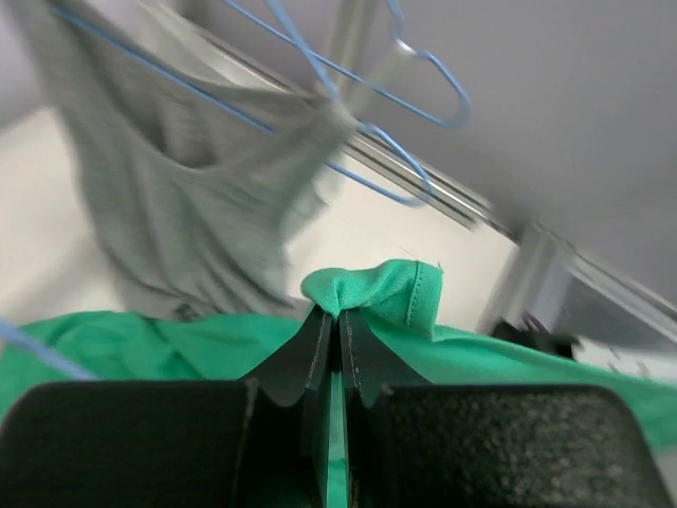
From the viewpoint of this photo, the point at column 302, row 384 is 7.6cm away.
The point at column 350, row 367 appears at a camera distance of 8.7cm.
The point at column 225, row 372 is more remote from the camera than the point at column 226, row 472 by 40.2cm.
